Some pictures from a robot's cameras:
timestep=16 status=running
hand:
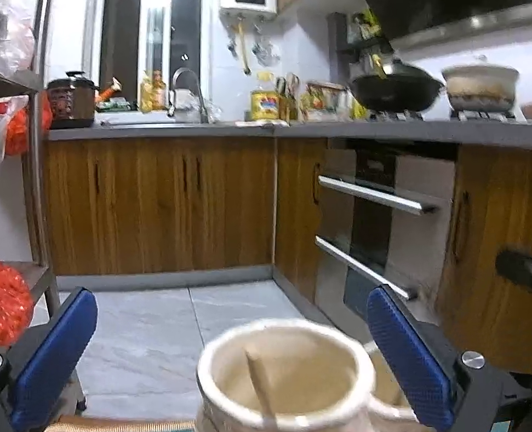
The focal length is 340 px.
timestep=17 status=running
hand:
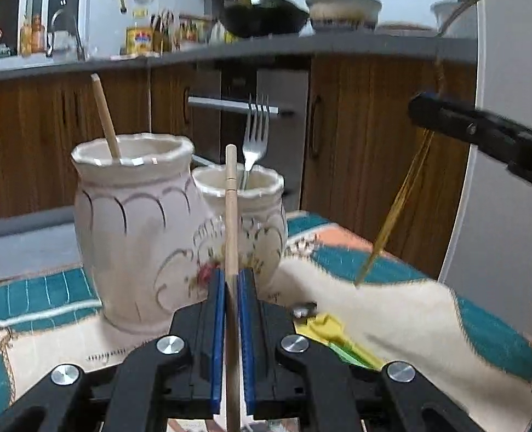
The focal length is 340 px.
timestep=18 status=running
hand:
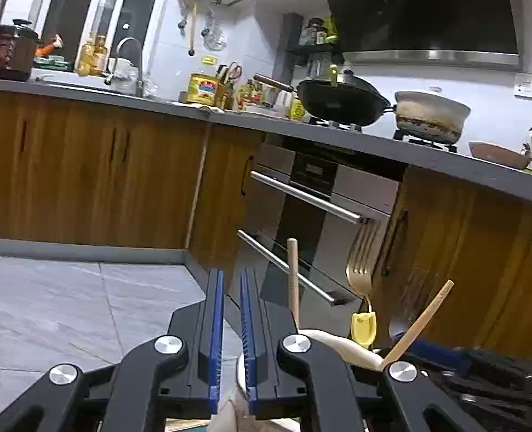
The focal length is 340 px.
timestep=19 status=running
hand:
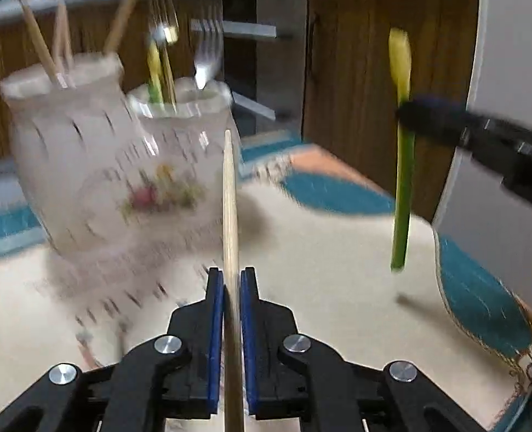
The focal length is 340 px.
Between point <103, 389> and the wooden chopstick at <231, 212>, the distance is 10.0 centimeters.
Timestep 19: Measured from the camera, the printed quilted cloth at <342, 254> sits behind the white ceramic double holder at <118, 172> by 5.0 centimeters.
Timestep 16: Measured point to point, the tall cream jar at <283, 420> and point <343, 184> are 91.6 centimeters apart.
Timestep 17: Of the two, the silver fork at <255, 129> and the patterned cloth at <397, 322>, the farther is the silver fork.
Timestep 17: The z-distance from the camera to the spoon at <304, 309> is 27.4 centimeters.
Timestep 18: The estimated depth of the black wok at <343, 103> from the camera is 112.9 centimeters.
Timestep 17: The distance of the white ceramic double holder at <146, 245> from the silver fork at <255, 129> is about 17.3 centimeters.
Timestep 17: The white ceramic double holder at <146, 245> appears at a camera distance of 19.5 centimeters.
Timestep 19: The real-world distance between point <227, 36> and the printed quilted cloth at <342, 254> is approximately 91.4 centimeters.
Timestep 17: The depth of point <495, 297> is 40.5 centimeters.
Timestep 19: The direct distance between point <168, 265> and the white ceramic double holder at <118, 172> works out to 7.4 centimeters.
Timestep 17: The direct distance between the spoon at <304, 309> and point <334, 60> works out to 58.5 centimeters.
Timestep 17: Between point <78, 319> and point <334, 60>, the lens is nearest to point <78, 319>.
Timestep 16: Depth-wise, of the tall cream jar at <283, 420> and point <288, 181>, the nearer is the tall cream jar at <283, 420>.
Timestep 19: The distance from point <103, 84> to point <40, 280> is 14.5 centimeters.
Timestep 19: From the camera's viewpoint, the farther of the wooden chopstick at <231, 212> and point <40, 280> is point <40, 280>.
